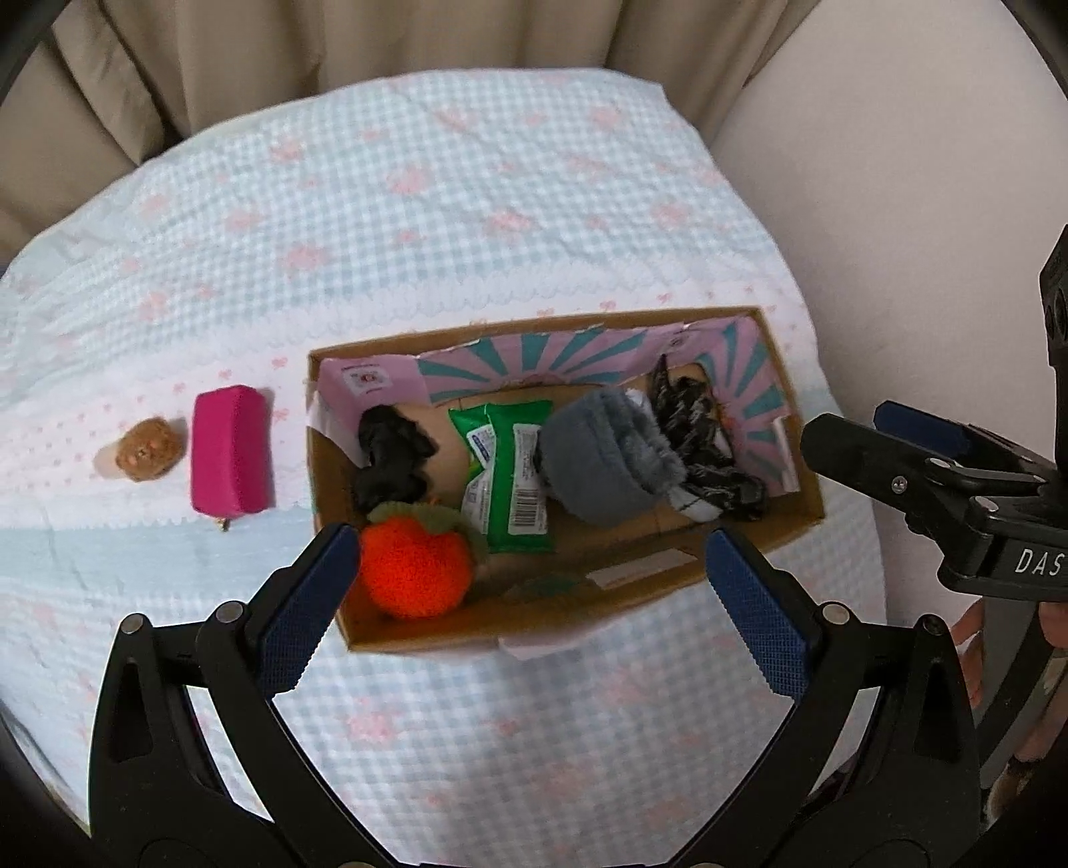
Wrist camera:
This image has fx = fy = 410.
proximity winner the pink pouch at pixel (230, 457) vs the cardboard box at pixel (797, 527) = cardboard box
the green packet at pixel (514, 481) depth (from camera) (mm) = 286
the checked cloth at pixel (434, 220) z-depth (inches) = 16.4
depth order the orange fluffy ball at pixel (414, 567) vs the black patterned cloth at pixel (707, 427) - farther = black patterned cloth
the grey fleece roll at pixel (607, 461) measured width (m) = 0.089
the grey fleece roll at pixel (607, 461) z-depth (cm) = 25.7
